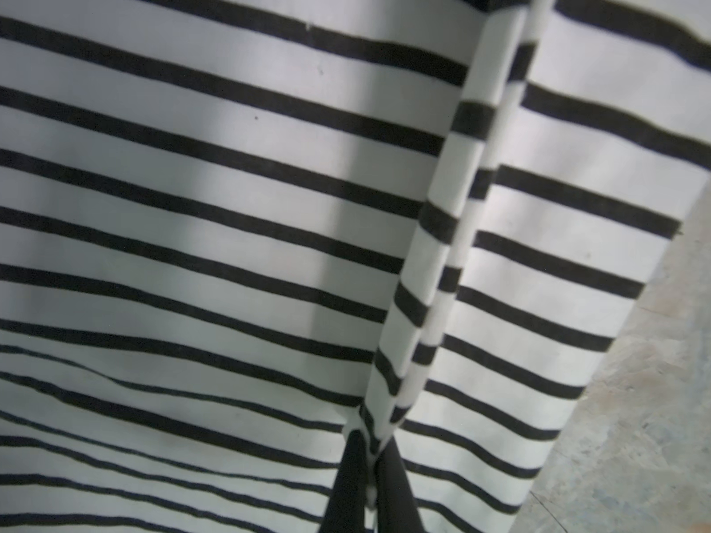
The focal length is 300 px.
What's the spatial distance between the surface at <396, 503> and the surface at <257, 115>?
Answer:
Around 3.8 in
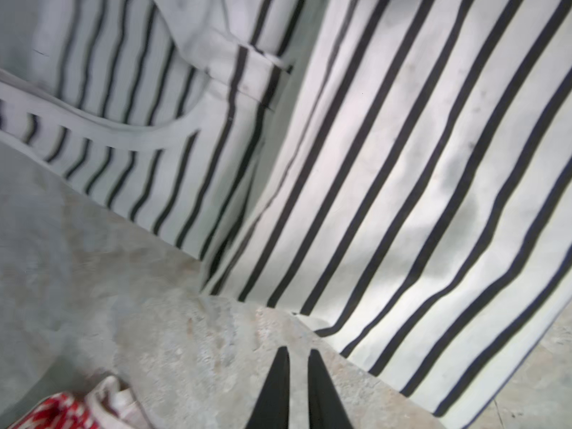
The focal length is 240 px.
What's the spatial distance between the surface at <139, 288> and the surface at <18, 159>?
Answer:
Around 5.2 in
